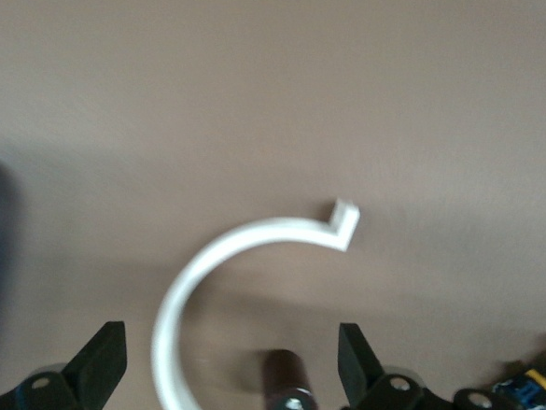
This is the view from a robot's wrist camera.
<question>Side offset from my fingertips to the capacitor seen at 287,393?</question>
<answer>Right: 1.1 inches</answer>
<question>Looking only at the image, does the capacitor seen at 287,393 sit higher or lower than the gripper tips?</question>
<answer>Lower</answer>
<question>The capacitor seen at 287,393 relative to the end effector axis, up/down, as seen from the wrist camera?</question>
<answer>Down: 1.4 inches</answer>
